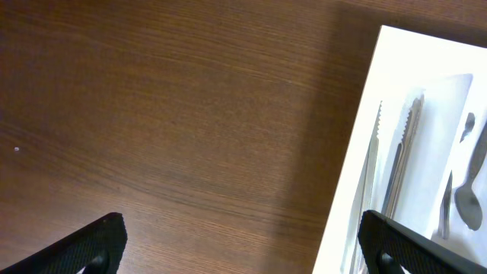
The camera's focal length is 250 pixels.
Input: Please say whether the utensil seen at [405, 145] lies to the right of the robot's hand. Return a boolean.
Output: True
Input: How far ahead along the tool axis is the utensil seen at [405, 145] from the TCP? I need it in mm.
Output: 169
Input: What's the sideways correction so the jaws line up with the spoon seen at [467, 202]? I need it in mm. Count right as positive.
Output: 244
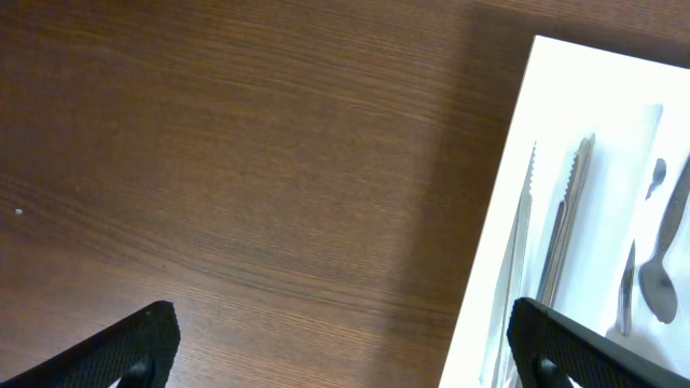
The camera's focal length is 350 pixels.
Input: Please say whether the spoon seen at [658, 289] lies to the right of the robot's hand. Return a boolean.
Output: True
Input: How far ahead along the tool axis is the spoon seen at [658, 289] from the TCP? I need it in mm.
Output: 139
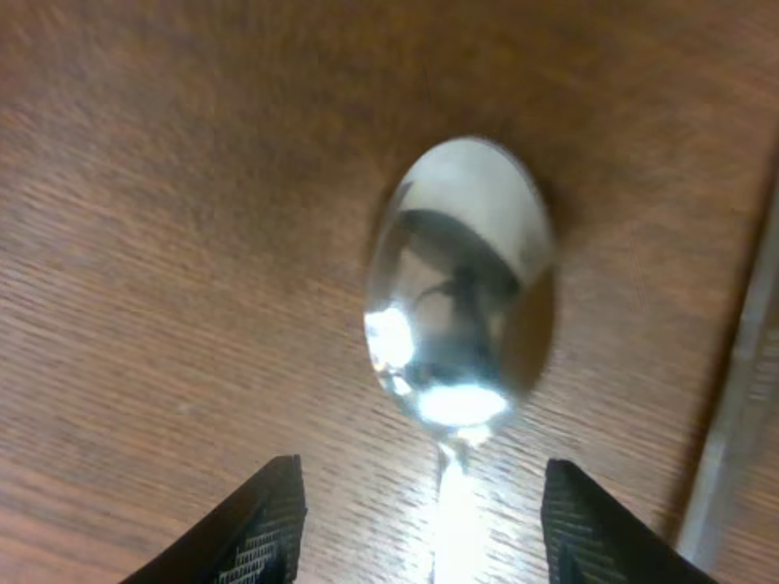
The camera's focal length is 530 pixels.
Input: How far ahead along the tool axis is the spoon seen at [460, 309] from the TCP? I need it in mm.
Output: 25
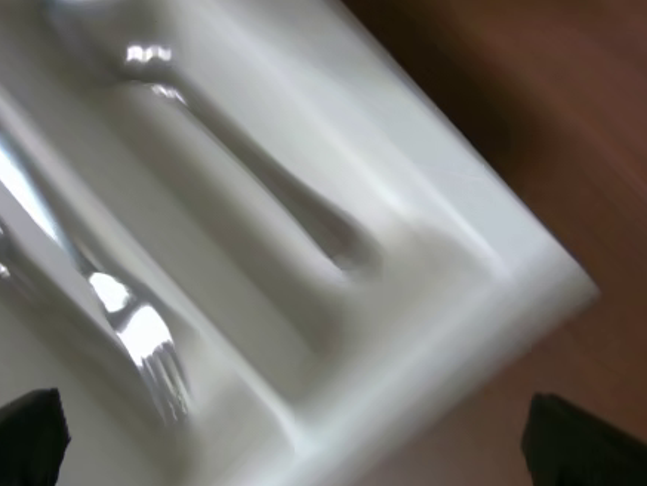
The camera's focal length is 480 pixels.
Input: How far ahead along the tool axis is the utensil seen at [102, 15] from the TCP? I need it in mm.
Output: 183
